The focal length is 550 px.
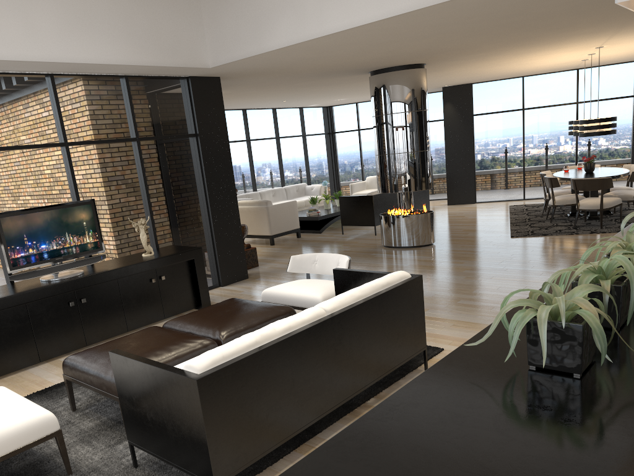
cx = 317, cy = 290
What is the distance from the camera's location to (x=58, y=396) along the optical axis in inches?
172

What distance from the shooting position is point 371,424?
1.31 metres

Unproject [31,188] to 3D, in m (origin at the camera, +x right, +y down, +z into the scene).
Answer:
(-2.95, -1.06, 5.65)

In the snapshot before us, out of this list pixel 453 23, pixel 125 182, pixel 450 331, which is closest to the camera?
pixel 450 331

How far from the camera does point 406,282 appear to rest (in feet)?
12.5

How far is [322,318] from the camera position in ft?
10.5

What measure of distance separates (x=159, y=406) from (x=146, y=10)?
4.68 metres

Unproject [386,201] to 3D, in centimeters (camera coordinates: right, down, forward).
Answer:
(131, -168, 1039)

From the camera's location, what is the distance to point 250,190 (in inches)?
516

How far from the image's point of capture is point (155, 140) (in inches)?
262

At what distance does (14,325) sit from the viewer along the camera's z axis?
4.98 meters

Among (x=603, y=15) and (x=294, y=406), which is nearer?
(x=294, y=406)

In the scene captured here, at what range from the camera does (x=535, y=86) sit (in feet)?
39.7

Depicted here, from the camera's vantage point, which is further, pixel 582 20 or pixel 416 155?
pixel 416 155

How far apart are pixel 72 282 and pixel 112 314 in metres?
0.58

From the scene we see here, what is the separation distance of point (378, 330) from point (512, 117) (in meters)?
10.6

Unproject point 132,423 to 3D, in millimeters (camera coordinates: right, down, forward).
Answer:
(-1044, 748, 3088)

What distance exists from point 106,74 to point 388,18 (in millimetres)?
3239

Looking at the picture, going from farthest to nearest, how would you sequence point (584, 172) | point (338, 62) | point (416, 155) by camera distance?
point (584, 172), point (416, 155), point (338, 62)

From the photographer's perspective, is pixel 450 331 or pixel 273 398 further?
pixel 450 331

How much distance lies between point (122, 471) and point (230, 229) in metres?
4.74

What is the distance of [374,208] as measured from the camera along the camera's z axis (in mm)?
10136

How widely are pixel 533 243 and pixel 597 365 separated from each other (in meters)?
7.09
